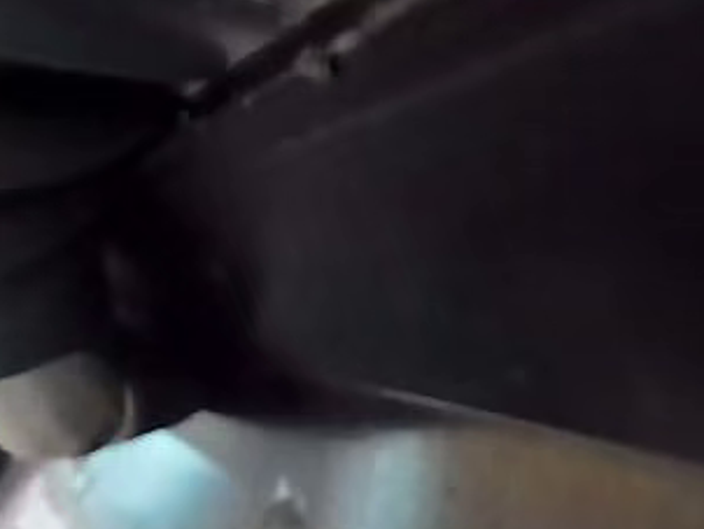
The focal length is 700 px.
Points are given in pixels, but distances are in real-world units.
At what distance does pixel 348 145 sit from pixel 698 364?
0.03 meters

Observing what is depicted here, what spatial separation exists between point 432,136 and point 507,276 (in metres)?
0.01

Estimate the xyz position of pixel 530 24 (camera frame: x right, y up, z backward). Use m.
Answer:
(0.010, 0.014, -0.042)

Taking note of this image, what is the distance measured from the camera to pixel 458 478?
6.5cm

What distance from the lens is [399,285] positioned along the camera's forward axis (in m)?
0.06

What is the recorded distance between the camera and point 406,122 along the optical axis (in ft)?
0.17

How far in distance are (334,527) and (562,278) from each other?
42 mm

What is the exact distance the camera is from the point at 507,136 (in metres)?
0.05

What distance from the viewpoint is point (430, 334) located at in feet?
0.20

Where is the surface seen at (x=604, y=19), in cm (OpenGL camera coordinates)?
(1.4, 1.3, -4.0)

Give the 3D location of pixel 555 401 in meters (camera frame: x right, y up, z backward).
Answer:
(0.016, -0.011, -0.055)

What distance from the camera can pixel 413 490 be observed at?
6.9 centimetres

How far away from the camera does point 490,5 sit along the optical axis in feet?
0.14

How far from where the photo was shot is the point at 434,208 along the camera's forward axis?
5.5cm

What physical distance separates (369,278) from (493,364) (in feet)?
0.04

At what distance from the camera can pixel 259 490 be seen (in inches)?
3.49

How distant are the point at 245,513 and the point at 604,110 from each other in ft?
0.23
